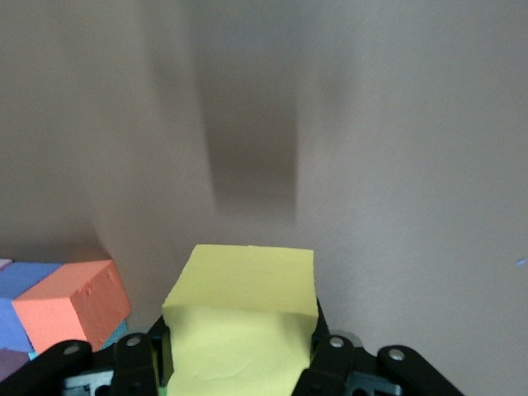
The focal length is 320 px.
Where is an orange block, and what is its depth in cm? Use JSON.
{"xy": [81, 303], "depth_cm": 26.8}
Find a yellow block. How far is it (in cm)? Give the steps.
Position in the image: (241, 305)
Opposite edges: (165, 320), (316, 320)
Size in the image = 316 − 165 = 151 px
Actual size ≈ 6.0 cm
Distance from the camera = focal length × actual size / size in the image = 320 × 6.0 / 151 = 12.7 cm
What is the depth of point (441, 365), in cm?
28.6
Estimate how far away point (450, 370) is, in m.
0.29
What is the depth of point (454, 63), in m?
0.21
